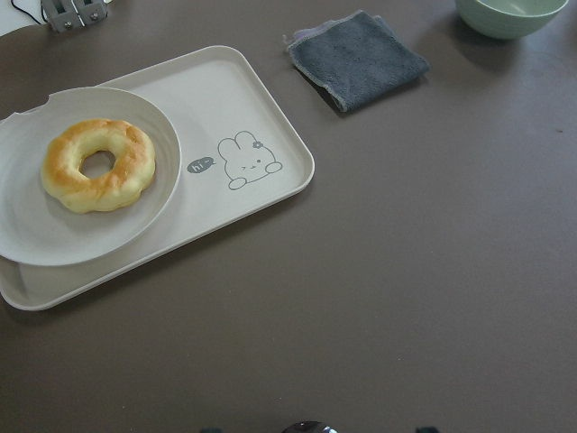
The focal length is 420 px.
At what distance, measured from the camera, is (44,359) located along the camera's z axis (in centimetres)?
34.3

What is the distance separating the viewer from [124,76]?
0.47 metres

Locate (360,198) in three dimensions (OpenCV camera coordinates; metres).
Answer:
(0.071, -0.020, 0.417)

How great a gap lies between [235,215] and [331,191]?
9.8 centimetres

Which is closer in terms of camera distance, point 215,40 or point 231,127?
point 231,127

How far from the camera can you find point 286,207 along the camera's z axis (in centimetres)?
41.1

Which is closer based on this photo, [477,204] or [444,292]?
[444,292]

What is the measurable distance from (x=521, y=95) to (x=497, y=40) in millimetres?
91

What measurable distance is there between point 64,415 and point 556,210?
18.83 inches

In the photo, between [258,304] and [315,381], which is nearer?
[315,381]

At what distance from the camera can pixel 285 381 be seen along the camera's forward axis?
1.113 ft

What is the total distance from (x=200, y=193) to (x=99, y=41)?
25.6 cm

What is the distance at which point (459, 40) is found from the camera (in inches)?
20.60

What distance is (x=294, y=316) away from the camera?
14.28 inches

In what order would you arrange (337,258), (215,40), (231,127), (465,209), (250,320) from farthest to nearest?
(215,40), (231,127), (465,209), (337,258), (250,320)

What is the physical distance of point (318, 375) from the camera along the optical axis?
0.34 meters

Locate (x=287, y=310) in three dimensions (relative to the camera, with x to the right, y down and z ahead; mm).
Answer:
(-2, 80, 365)

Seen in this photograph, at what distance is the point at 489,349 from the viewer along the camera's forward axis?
0.35m

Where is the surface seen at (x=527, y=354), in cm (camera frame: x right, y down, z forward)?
(20.1, 11.5, 35.2)

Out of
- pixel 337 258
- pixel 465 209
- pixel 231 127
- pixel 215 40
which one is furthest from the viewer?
pixel 215 40

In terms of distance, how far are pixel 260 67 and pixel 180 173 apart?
0.17m

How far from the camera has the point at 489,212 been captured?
0.41 metres

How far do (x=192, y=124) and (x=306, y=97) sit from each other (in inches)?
5.17
